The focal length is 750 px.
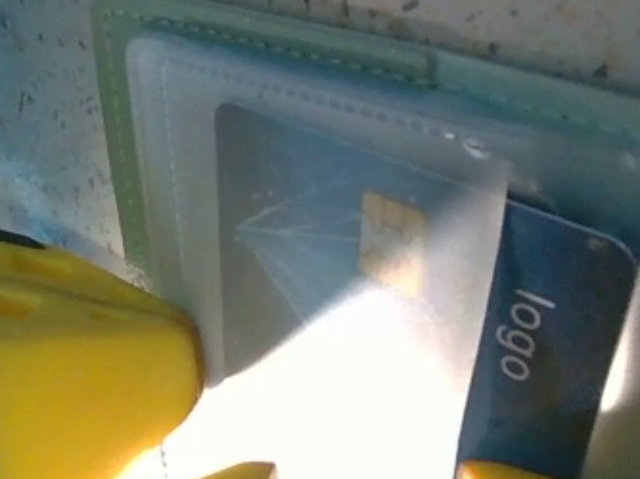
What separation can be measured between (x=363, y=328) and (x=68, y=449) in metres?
0.043

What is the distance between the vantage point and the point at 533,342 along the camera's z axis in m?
0.077

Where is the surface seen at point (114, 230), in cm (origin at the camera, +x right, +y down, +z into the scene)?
(-4.0, -0.2, 14.7)

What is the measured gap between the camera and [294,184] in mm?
96

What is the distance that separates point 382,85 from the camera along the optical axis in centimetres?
8.3

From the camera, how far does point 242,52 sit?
0.097 m

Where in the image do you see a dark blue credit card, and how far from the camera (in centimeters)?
(558, 309), 7.4 centimeters

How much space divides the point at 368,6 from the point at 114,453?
71 millimetres

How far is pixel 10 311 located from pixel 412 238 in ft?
0.194

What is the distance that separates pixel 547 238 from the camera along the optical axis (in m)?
0.072

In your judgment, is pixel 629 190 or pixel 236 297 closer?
pixel 629 190

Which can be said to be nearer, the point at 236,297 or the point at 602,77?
the point at 602,77

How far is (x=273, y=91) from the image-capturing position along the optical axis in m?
0.093

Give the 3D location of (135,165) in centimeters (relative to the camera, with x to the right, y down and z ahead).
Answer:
(-3.0, -1.2, 12.2)

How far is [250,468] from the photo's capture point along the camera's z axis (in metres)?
0.088

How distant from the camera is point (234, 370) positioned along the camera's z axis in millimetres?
121

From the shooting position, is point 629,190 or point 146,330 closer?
point 629,190
